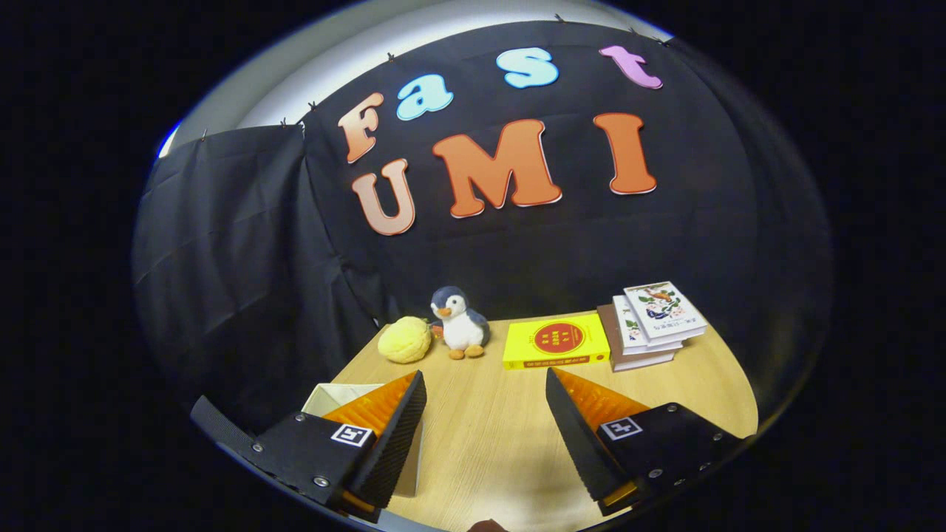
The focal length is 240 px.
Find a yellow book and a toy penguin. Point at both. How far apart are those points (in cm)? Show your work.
Yellow book: at (556, 342), depth ≈ 56.2 cm
Toy penguin: at (460, 323), depth ≈ 64.8 cm
Offset across the image ≈ 24.7 cm
Depth offset = 64.8 - 56.2 = 8.6 cm
Total distance = √(offset across the image² + depth offset²) = √(24.7² + 8.6²) = 26.2 cm
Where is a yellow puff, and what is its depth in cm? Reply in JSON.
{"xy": [404, 340], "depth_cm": 65.1}
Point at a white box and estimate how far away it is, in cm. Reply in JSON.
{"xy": [335, 398], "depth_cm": 37.8}
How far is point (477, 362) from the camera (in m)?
0.604
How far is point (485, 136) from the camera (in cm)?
64.6
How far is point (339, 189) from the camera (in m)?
0.937
